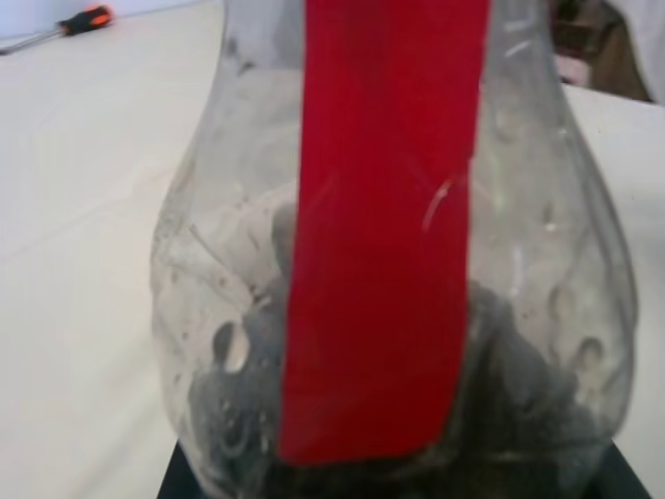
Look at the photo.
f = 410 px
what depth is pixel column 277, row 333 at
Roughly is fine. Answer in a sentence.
Along the camera's viewing axis, pixel column 277, row 333 is 11cm out.
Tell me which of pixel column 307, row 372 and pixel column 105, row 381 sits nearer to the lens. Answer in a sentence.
Out of pixel column 307, row 372 and pixel column 105, row 381, closest to the camera is pixel column 307, row 372.
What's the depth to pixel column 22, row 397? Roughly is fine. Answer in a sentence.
The range from the camera to pixel column 22, row 397 is 19cm.
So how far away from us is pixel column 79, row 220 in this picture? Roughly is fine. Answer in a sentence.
From the viewpoint of this photo, pixel column 79, row 220 is 28cm away.
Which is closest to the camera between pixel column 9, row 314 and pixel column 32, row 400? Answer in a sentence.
In the depth comparison of pixel column 9, row 314 and pixel column 32, row 400, the closer one is pixel column 32, row 400.
